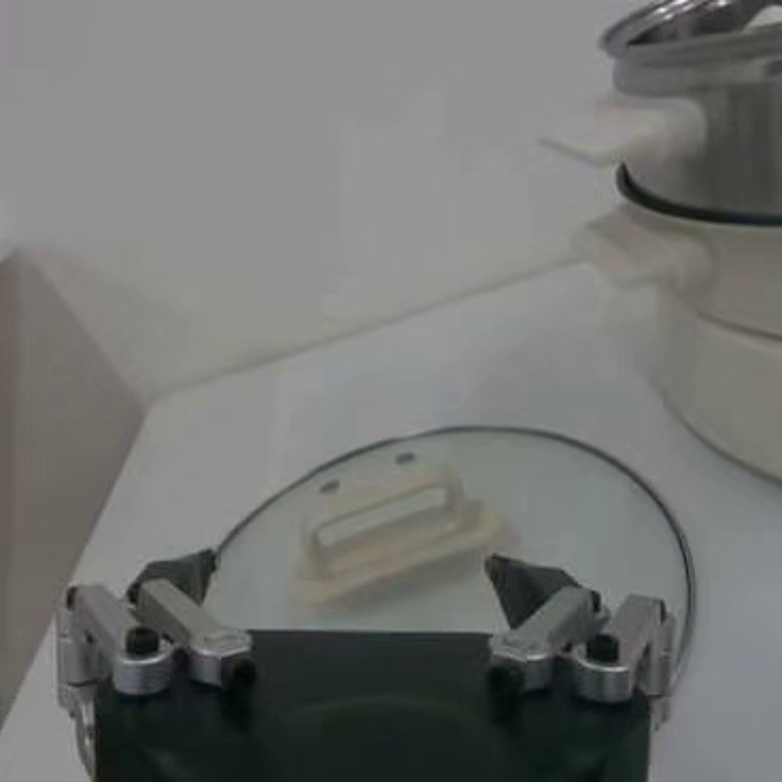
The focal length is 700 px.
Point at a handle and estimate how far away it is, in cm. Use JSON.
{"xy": [627, 130], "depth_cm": 29.8}
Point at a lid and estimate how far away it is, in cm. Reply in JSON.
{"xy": [358, 555], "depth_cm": 35.7}
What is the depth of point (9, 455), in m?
0.77
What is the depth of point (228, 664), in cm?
14.3
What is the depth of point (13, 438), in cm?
76.2
